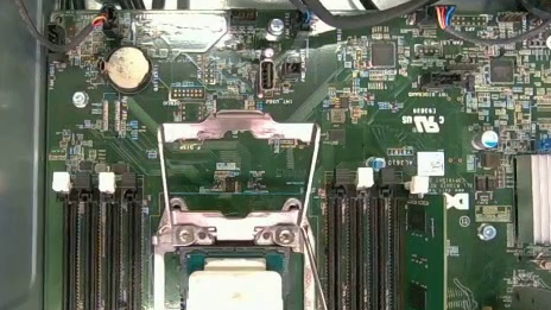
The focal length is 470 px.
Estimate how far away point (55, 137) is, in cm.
22.7
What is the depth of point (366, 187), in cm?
21.1
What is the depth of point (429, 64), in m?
0.228
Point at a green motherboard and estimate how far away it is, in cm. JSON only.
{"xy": [413, 120], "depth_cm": 22.6}
